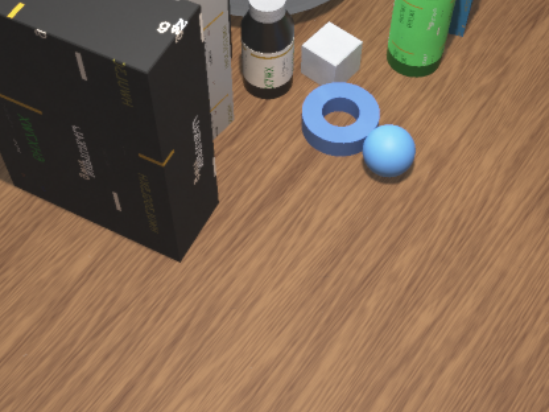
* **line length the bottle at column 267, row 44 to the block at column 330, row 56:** 65 millimetres.
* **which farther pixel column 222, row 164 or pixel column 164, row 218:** Pixel column 222, row 164.
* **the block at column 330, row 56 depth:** 757 millimetres.
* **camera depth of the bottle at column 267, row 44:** 721 millimetres.
